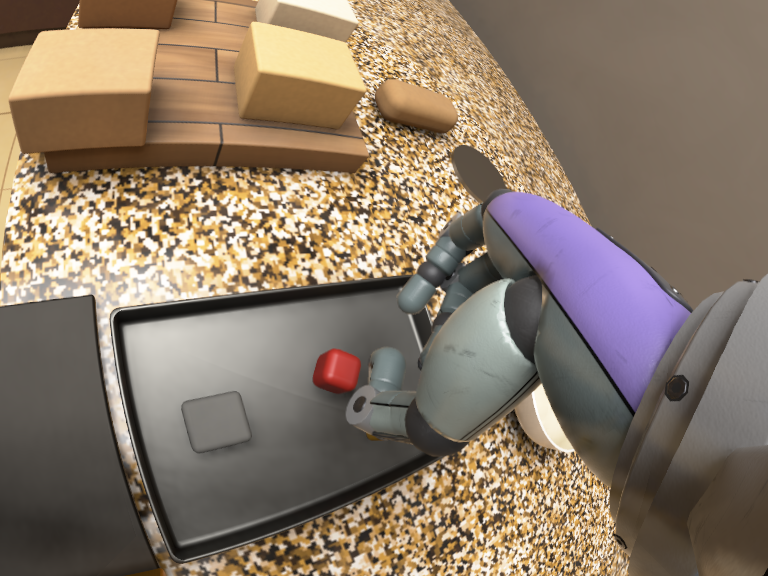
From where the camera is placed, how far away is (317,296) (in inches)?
10.00

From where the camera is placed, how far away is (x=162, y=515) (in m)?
0.146

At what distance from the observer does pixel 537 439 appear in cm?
29.1

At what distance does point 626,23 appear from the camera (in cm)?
54.8

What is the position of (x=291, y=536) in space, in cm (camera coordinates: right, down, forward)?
(-5.7, 15.2, 18.4)

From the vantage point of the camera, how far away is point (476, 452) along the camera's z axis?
0.285 m

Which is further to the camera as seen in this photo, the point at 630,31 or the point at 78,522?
the point at 630,31

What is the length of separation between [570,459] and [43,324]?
0.491 metres

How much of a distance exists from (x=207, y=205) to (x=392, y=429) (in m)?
0.203

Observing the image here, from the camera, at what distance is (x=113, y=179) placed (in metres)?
0.199

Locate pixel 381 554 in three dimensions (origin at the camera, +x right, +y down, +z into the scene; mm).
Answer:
(-2, 184, 207)

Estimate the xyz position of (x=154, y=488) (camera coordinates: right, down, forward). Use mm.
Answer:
(-125, 109, 151)

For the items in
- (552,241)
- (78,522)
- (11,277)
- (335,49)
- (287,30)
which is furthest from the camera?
(335,49)

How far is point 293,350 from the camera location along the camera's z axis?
23.1cm

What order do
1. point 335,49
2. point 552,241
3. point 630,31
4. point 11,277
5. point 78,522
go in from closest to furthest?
point 552,241, point 78,522, point 11,277, point 335,49, point 630,31

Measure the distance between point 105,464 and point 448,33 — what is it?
2.892 ft

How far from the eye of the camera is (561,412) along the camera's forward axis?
6.3cm

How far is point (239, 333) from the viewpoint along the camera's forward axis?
0.705ft

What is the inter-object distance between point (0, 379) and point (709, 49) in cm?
106.8

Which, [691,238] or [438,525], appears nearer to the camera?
[438,525]

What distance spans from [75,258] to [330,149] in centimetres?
20.8

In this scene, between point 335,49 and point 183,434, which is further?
point 335,49
